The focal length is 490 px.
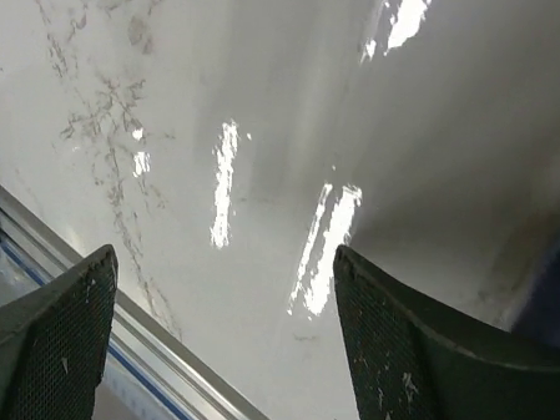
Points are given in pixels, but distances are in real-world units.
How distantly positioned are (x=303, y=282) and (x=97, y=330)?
3.05 inches

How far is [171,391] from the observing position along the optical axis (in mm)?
306

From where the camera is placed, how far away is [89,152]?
22.5cm

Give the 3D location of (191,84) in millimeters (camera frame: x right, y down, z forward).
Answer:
(-30, -42, 160)

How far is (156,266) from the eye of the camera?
0.787 ft

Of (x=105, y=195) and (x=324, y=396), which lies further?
(x=105, y=195)

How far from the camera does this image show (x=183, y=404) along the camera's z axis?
30.3 centimetres

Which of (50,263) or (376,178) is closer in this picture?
(376,178)

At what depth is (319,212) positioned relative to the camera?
0.508 feet

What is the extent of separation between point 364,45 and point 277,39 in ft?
0.084

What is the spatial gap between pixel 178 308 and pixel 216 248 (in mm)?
65

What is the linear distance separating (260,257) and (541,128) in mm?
106

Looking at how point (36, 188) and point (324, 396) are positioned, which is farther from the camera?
point (36, 188)

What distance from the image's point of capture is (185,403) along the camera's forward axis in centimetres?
30.1

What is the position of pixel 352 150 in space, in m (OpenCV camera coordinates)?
(0.020, -0.017, 0.136)

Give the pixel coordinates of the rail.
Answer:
(170, 374)

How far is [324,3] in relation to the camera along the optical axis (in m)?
0.118

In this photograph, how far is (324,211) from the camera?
154 mm
